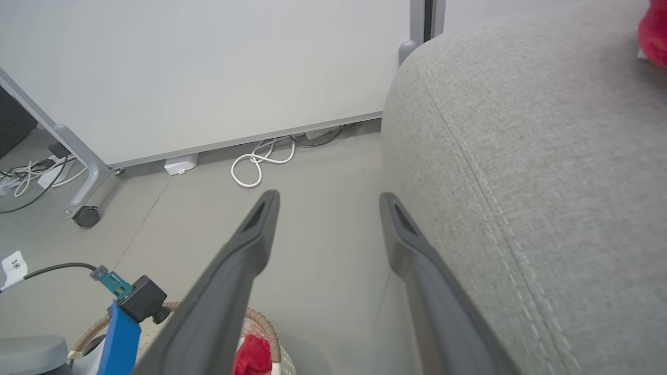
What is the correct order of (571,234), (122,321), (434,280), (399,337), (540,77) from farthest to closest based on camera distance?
(399,337) → (122,321) → (540,77) → (571,234) → (434,280)

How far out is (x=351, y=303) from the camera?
1.423 ft

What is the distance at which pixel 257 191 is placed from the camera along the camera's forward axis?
668mm

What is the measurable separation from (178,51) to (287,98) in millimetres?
256

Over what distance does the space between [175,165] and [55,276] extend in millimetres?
407

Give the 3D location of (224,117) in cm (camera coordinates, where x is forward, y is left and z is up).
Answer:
(67.3, 28.5, 18.2)

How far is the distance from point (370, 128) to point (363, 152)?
0.356ft

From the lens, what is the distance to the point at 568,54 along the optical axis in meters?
0.17

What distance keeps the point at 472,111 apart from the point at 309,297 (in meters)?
0.40

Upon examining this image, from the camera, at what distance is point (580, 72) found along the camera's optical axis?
0.15 meters

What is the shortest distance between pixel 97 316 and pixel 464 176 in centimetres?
72.5

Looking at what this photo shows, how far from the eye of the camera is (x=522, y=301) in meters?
0.10

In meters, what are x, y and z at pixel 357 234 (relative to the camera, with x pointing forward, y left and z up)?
(0.525, -0.052, -0.100)

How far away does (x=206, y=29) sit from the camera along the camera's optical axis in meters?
0.52

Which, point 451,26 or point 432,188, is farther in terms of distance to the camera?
point 451,26

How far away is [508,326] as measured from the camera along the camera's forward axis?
0.10 meters

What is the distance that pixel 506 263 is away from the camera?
0.11 m

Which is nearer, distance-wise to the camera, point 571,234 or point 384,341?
point 571,234

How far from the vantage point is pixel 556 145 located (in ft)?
0.41

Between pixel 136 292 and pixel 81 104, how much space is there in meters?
0.69

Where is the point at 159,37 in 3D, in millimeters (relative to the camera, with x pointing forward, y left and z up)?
(525, 368, 318)

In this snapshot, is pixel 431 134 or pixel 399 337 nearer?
pixel 431 134

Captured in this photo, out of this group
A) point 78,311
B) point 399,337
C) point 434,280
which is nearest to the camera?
point 434,280
